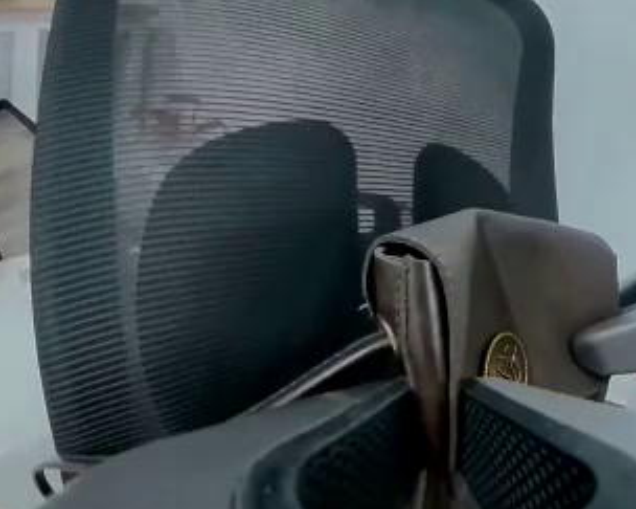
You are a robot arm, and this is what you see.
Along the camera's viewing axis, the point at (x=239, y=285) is 0.193 m out.
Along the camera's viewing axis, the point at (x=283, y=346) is 0.196 m out.
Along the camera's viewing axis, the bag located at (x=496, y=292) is 0.108 m out.
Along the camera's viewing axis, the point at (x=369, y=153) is 0.222 m out.
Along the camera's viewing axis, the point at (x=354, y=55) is 0.222 m out.
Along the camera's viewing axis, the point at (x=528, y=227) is 0.113 m out.
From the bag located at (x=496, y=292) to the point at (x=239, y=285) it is 0.142 m.
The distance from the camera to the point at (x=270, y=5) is 0.201 m.
